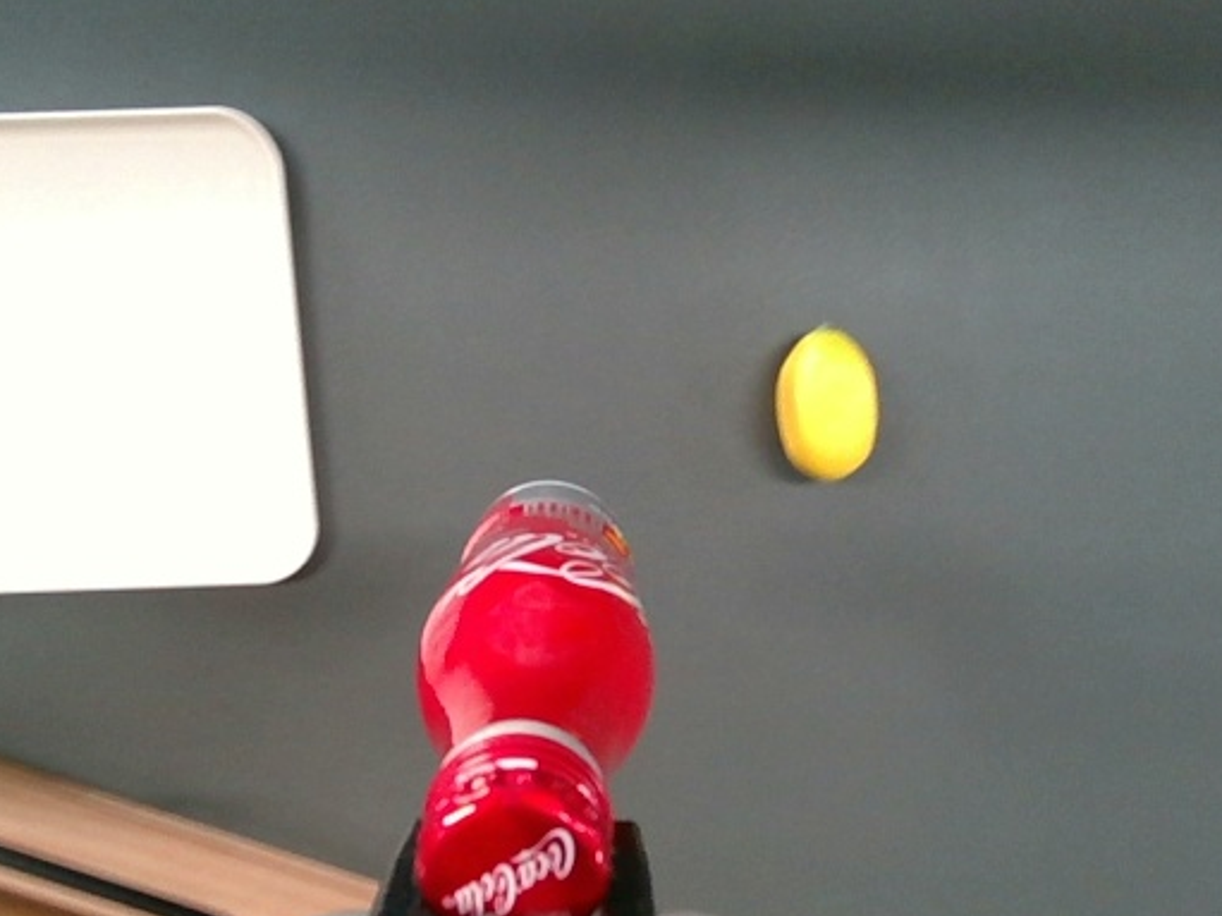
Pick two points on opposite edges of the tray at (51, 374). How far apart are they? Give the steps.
True size ≈ 26.9 cm
Opposite edges: (43, 112), (57, 588)
Apparent size = √((57 - 43)² + (588 - 112)²) = 476 px
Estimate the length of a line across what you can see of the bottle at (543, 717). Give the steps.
True size ≈ 4.2 cm
Opposite edges: (423, 716), (646, 718)
Apparent size = √((646 - 423)² + (718 - 716)²) = 223 px
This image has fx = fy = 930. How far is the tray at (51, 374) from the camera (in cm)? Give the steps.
Depth = focal length × true size / apparent size = 930 × 26.9 / 476 = 52.6 cm
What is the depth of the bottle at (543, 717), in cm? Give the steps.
Depth = focal length × true size / apparent size = 930 × 4.2 / 223 = 17.5 cm
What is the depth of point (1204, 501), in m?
0.573
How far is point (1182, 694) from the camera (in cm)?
60.2
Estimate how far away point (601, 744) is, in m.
0.164
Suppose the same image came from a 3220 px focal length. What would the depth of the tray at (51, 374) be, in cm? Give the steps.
Depth = focal length × true size / apparent size = 3220 × 26.9 / 476 = 182.0 cm
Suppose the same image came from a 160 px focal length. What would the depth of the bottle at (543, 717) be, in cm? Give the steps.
Depth = focal length × true size / apparent size = 160 × 4.2 / 223 = 3.0 cm
